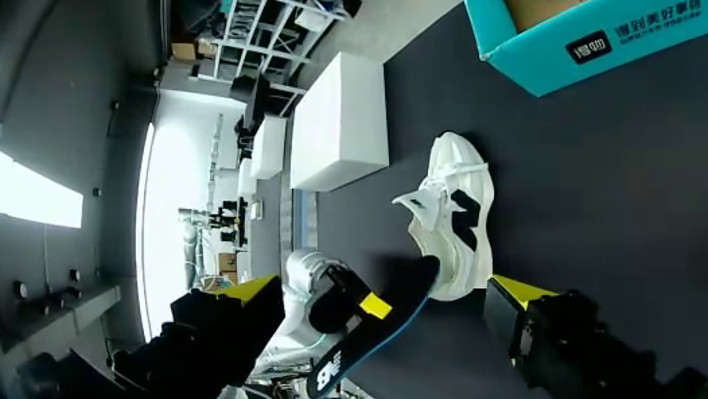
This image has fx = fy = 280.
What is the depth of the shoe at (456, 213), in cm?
46.2
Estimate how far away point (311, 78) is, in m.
3.735
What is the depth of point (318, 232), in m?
1.046
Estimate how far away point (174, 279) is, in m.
3.269
